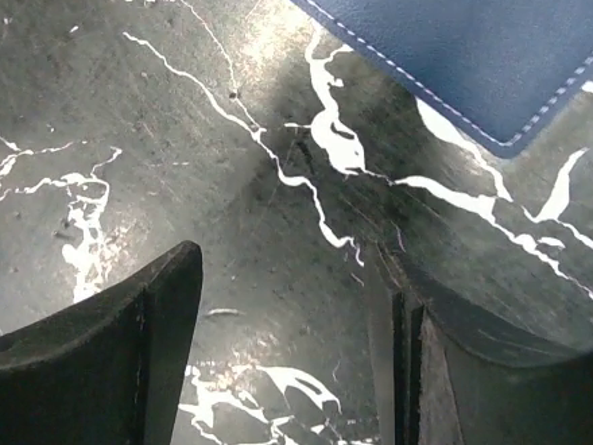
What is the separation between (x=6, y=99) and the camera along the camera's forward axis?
16.6 cm

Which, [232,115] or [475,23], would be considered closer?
[475,23]

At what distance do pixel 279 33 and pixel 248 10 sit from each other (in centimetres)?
1.0

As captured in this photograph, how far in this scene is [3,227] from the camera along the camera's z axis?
18.6cm

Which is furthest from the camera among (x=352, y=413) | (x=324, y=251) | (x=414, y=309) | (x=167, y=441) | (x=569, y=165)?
(x=352, y=413)

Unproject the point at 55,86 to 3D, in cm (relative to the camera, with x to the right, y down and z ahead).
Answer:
(-7.4, -4.2, 16.2)

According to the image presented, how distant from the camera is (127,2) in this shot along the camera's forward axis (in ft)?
0.485

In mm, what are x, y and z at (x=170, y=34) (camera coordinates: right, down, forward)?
(-36, -54, 150)

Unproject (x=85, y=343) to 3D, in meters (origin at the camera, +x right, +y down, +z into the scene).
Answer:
(-0.031, 0.017, 0.079)

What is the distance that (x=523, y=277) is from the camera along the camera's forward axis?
0.160 meters

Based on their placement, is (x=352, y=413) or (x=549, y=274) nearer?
(x=549, y=274)

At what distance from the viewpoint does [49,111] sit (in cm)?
16.5

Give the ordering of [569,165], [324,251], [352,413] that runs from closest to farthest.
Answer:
1. [569,165]
2. [324,251]
3. [352,413]

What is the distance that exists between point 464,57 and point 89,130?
113mm

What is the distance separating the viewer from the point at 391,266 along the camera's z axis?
0.119 m

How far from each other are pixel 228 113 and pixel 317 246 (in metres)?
0.049

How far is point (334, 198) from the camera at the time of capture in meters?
0.161

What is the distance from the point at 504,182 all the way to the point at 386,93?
0.043m

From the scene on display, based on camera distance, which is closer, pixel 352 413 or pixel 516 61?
pixel 516 61

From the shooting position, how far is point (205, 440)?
20.8cm

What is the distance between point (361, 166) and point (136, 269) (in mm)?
85

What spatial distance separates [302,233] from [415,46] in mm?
68

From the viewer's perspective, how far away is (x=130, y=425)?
0.295 feet
